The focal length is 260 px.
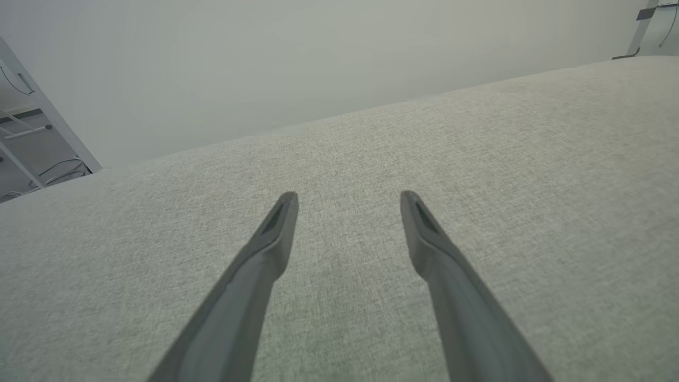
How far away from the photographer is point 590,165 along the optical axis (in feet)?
0.542

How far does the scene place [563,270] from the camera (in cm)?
11.3

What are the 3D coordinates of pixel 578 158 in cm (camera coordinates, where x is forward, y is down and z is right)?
(17.2, -1.6, 16.3)

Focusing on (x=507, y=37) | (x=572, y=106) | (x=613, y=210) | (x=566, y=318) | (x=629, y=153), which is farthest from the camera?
(x=507, y=37)

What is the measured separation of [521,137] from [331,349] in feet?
0.669

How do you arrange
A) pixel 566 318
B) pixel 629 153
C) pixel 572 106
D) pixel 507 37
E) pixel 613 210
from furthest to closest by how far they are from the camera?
pixel 507 37, pixel 572 106, pixel 629 153, pixel 613 210, pixel 566 318

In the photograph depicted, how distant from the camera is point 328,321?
0.111 metres

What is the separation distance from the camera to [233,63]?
459 millimetres

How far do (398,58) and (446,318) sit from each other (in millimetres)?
510

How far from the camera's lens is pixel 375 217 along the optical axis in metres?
0.154

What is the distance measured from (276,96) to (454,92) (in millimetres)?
327

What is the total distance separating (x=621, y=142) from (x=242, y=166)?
29.9 cm

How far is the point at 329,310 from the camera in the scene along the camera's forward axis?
0.377ft

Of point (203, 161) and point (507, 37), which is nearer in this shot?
point (203, 161)

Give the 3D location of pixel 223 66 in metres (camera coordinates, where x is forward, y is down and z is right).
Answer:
(0.459, -0.207, -0.209)

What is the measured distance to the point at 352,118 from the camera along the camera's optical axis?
29.5 centimetres

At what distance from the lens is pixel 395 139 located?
22.7cm

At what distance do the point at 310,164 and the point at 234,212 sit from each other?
70 millimetres

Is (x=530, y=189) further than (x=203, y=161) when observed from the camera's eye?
No

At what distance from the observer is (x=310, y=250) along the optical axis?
5.60 inches

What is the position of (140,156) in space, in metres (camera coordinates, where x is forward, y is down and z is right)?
(0.543, -0.054, -0.428)

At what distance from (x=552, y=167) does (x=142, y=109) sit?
0.624 meters

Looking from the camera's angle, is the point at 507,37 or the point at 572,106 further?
the point at 507,37
